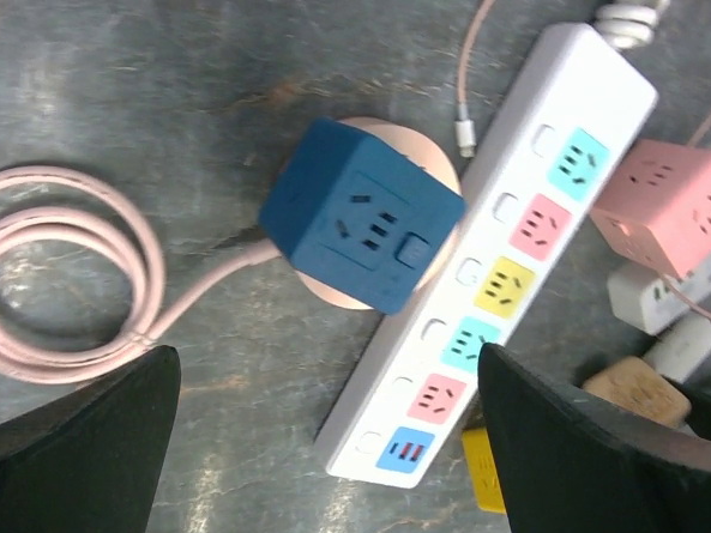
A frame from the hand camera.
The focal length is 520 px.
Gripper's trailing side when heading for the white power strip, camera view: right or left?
left
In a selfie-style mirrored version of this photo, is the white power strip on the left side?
yes
